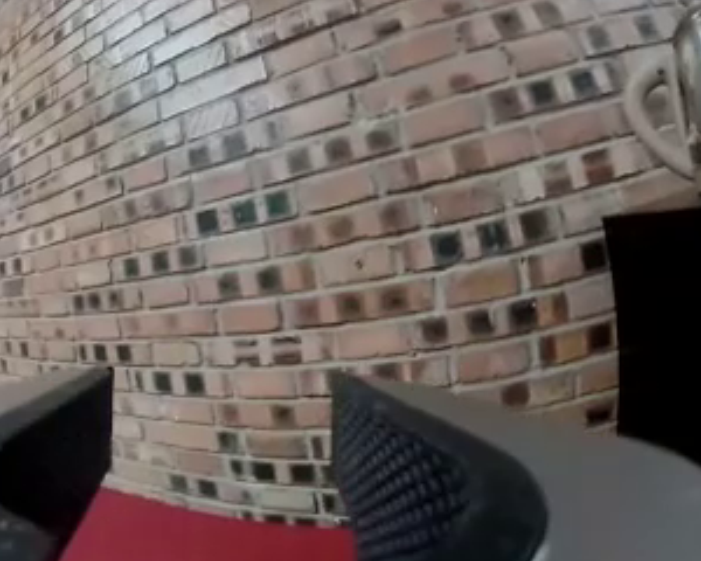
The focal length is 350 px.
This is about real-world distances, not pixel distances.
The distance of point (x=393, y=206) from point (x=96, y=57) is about 73.3 cm.
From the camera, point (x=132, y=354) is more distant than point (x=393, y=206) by 9.4 cm.
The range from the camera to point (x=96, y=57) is 55.1 cm.
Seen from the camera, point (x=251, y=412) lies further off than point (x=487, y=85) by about 11.7 cm.
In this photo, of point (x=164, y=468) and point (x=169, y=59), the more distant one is point (x=164, y=468).
